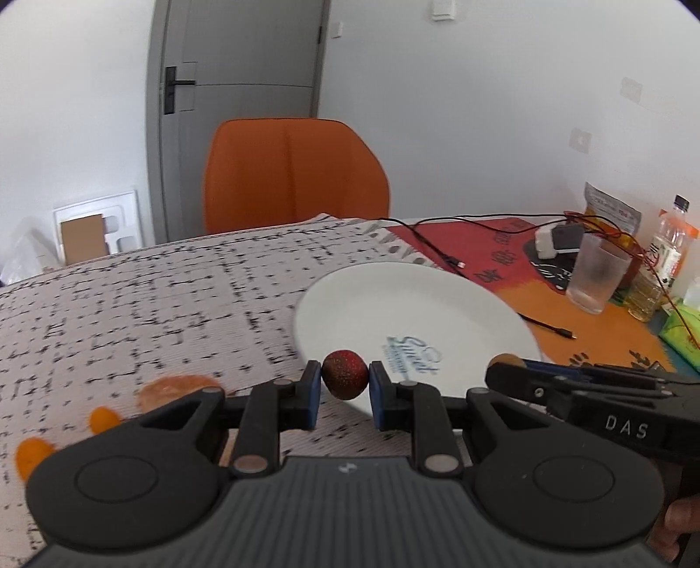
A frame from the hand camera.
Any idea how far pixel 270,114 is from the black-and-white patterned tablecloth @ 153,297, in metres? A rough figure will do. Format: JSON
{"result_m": 1.46}

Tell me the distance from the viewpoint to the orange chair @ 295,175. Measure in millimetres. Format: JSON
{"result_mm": 744}

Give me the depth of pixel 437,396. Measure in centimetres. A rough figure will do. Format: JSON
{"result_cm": 9}

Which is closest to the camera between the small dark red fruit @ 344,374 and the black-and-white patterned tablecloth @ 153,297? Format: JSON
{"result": "small dark red fruit"}

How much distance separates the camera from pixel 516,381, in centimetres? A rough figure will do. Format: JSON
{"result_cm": 15}

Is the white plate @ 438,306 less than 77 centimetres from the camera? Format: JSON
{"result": true}

